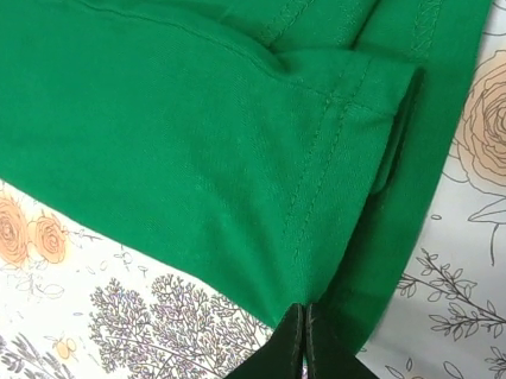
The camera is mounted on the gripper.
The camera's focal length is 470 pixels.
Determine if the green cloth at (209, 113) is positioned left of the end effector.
Yes.
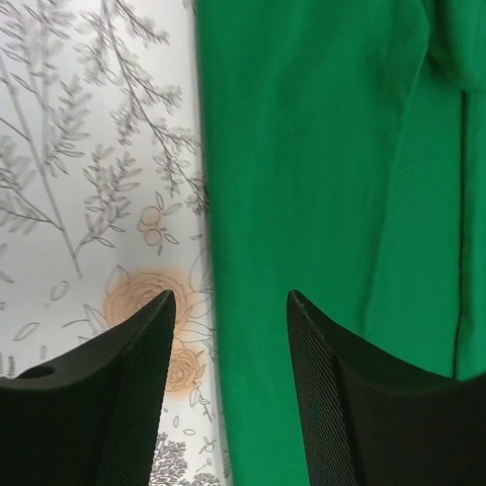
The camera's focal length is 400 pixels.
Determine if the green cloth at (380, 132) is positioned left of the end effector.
No.
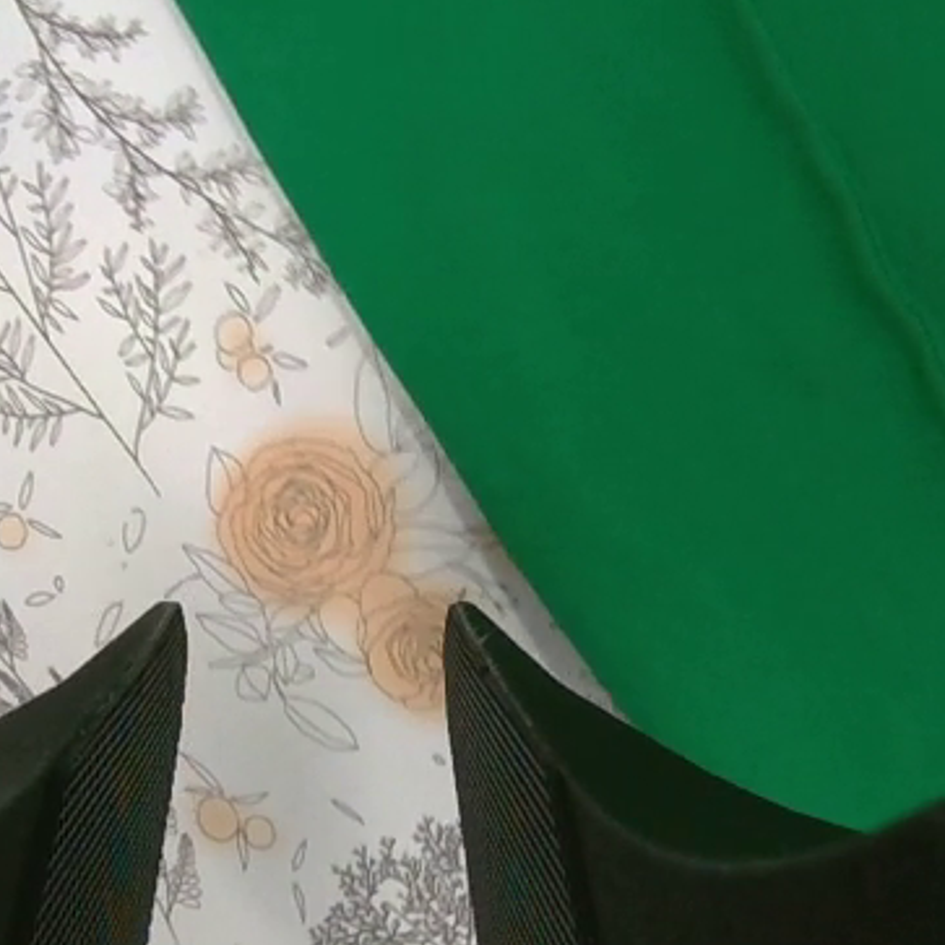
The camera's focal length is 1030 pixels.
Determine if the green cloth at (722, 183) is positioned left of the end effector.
No.
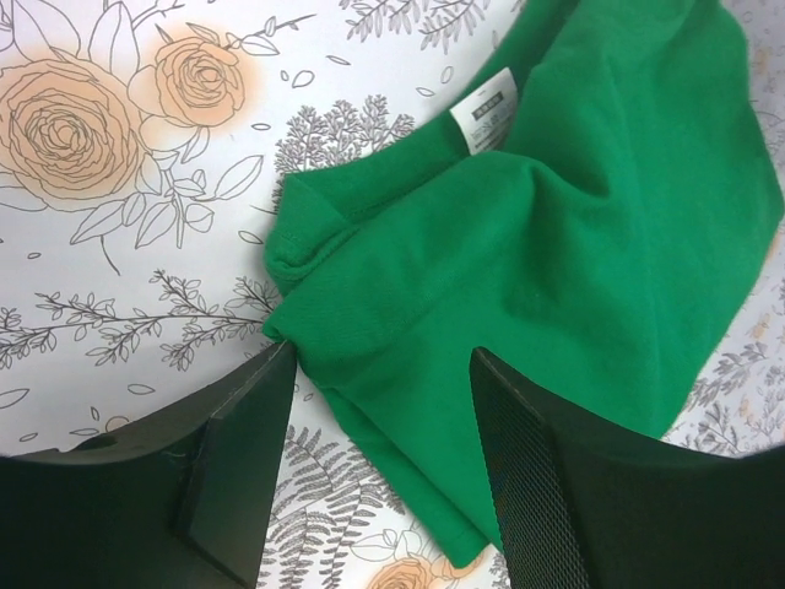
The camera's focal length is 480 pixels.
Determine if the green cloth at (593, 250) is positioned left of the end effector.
No.
